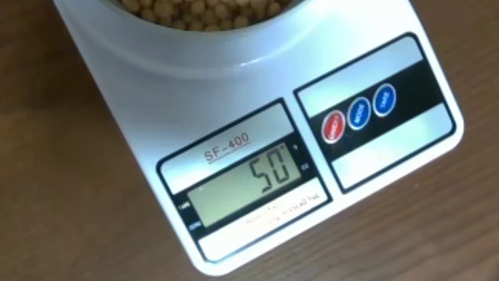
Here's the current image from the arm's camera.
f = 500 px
Q1. need width of the display at (265, 173)
[centimeters]
A1. roughly 1.8 cm

Q2. Check the length of the display at (265, 173). [centimeters]
A2. Around 5.2 cm long.

Q3. How far from the camera would you say the display at (265, 173) is? [centimeters]
A3. That's 23.7 cm.

